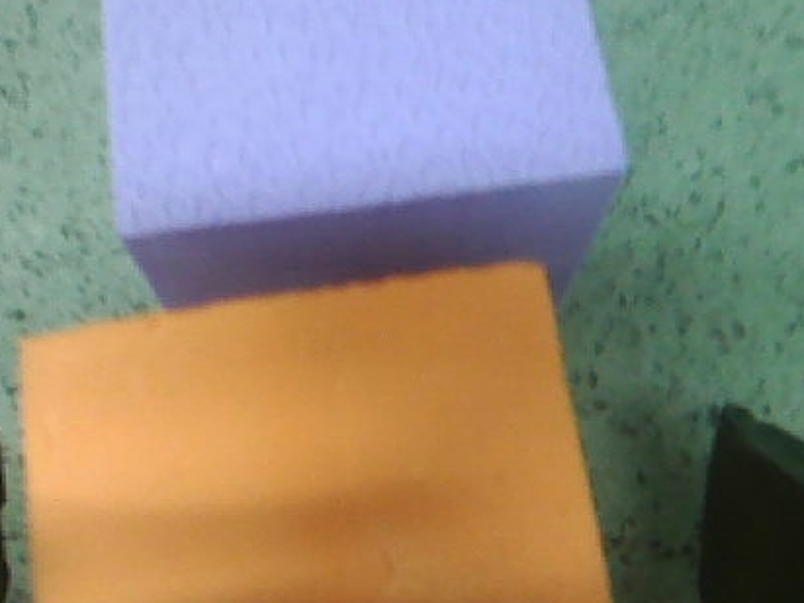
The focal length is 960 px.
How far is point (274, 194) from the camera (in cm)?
11.2
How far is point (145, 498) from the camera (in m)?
0.102
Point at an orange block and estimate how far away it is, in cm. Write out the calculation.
Location: (317, 551)
Endpoints: (34, 556), (596, 521)
Span in pixels = √((596 - 34)² + (556 - 521)²) = 563 px
True span ≈ 5.8 cm
Distance from the camera = focal length × true span / span in pixels = 960 × 5.8 / 563 = 9.9 cm
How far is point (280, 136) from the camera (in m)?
0.115
